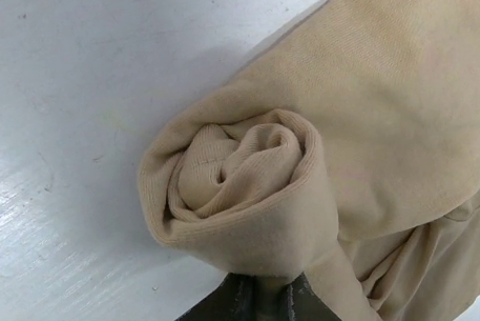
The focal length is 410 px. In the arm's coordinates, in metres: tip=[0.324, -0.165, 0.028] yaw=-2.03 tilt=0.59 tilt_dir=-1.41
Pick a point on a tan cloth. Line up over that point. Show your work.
Tan cloth: at (436, 121)
Going straight down, the gripper lands at: (251, 237)
Offset right in the image ≈ 0.078 m
Offset up in the image ≈ 0.039 m
Image right, in the arm's axes = (cos(yaw), sin(yaw)) = (cos(-2.03), sin(-2.03)) = (-0.443, -0.896)
Image up, in the arm's axes = (-sin(yaw), cos(yaw)) = (0.896, -0.443)
Move = offset right × image right + offset up × image up = 0.078 × (-0.443, -0.896) + 0.039 × (0.896, -0.443) = (0.000, -0.087) m
New position = tip + move = (0.324, -0.165) + (0.000, -0.087) = (0.324, -0.252) m
Distance to move = √(0.000² + (-0.087)²) = 0.087 m
Lined up before moving (within 0.02 m)? 0.087 ≥ 0.02, so no
